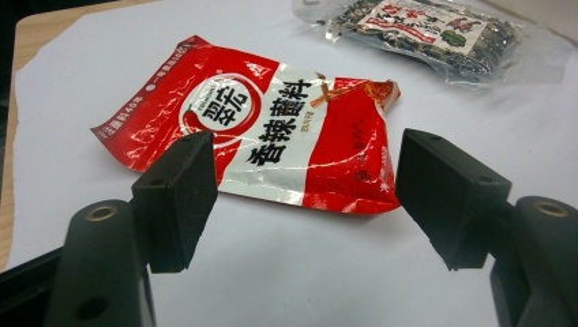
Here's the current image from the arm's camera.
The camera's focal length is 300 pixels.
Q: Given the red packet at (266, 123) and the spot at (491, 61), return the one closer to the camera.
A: The red packet at (266, 123).
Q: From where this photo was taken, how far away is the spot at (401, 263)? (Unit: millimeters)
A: 173 millimeters.
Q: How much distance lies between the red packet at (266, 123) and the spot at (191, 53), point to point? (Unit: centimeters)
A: 11.3 centimeters.
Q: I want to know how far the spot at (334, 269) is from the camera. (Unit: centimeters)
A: 17.0 centimeters.
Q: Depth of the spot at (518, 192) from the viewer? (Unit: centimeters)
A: 20.7 centimeters.
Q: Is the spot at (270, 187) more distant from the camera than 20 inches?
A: No.
